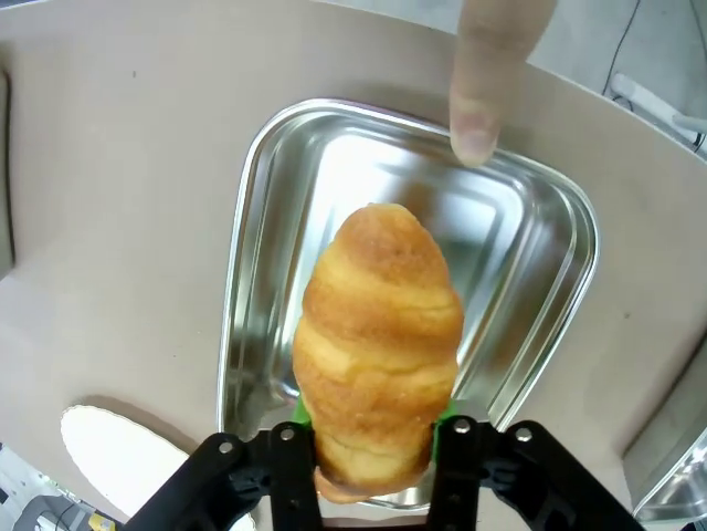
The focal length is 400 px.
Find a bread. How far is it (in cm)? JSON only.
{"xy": [378, 333], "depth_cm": 9.8}
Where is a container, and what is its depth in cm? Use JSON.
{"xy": [256, 199], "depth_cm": 13.7}
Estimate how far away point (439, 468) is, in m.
0.088
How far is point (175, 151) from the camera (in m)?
0.186
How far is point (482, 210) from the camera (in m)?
0.171
